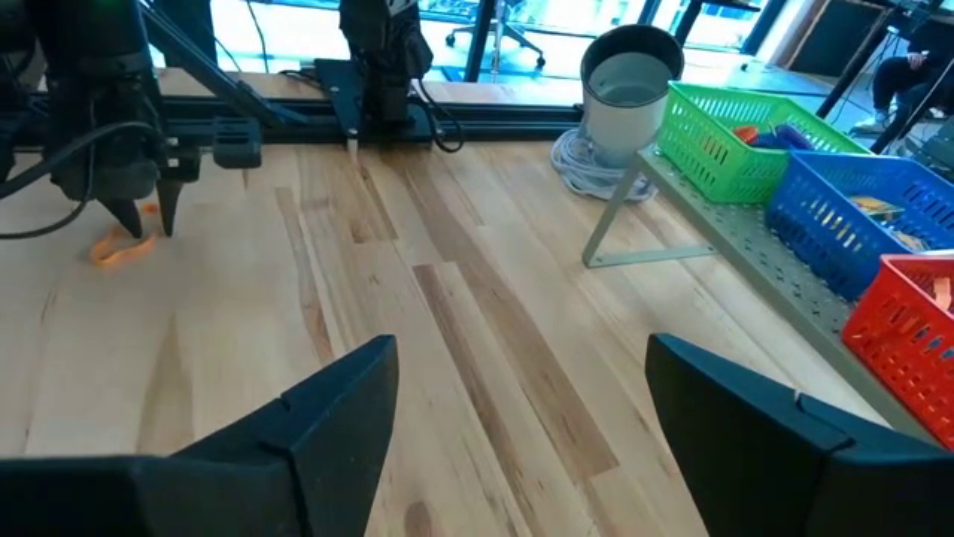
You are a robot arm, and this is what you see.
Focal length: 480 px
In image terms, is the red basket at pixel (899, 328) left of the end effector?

no

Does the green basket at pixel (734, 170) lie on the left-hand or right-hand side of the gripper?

Hmm, right.

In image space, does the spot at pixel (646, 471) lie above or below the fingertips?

The spot at pixel (646, 471) appears below the fingertips in the frame.

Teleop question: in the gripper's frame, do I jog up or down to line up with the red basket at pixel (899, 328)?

You'd move down.

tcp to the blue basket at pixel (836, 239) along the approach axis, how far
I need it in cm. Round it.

Around 22 centimetres to go.

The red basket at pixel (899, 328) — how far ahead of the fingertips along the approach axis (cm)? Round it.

That'd be 14 centimetres.

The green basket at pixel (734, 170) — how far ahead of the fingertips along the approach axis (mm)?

273 millimetres from the fingertips.

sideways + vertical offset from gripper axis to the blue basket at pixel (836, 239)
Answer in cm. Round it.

Shift 23 centimetres right and 4 centimetres down.

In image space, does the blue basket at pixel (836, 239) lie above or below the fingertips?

In the 2D image, the blue basket at pixel (836, 239) is above the fingertips.

